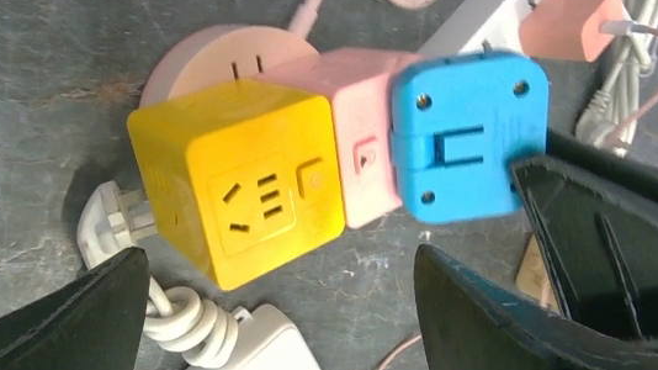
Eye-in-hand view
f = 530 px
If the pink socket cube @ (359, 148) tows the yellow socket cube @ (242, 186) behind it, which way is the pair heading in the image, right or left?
right

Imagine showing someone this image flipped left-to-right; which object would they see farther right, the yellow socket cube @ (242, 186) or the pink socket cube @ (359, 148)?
the yellow socket cube

